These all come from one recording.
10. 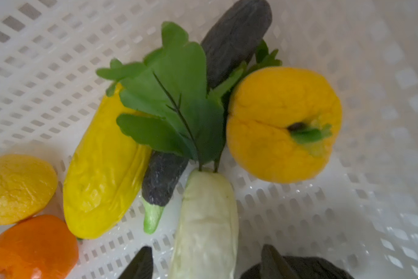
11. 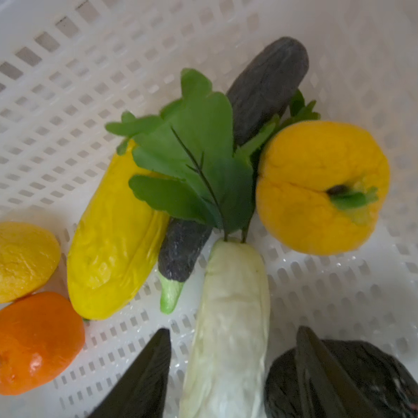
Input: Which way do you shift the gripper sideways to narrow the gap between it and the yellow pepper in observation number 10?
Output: left
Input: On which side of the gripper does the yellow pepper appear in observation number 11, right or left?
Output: left
